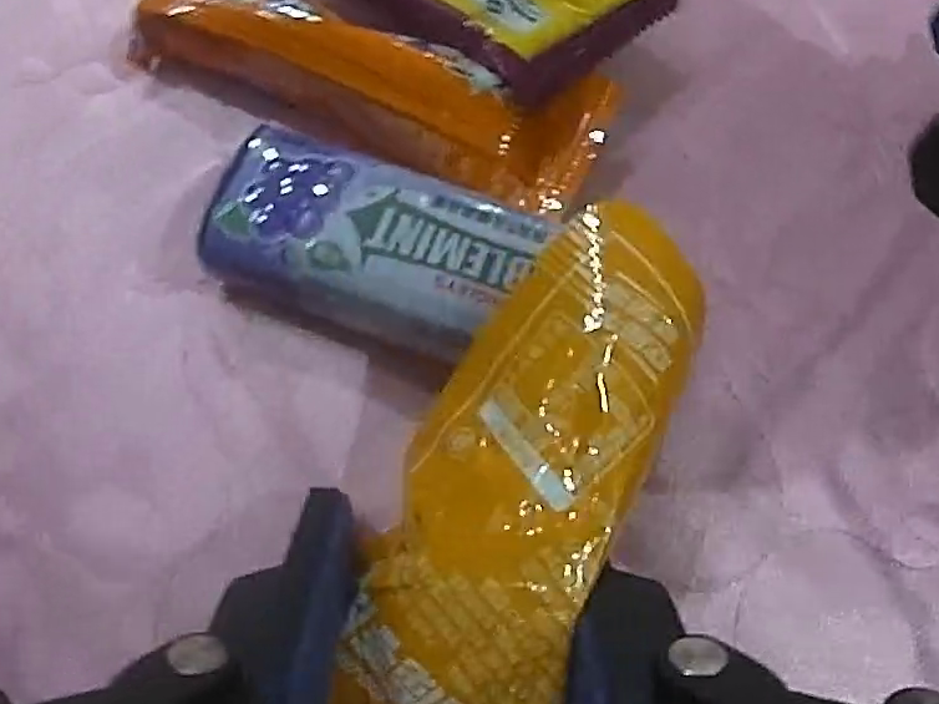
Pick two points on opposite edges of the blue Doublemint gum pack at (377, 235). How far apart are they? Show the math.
Real size ~ 3.0 cm
Edge pixels: (348, 330), (399, 166)
Apparent size = sqrt((399 - 348)**2 + (330 - 166)**2) = 172 px
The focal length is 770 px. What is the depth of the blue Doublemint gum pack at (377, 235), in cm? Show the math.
Distance from the camera = focal length * real size / apparent size = 770 * 3.0 / 172 = 13.4 cm
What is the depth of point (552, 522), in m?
0.096
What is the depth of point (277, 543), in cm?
12.6
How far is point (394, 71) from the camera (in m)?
0.142
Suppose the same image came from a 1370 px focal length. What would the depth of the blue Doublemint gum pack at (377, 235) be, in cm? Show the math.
Distance from the camera = focal length * real size / apparent size = 1370 * 3.0 / 172 = 23.9 cm
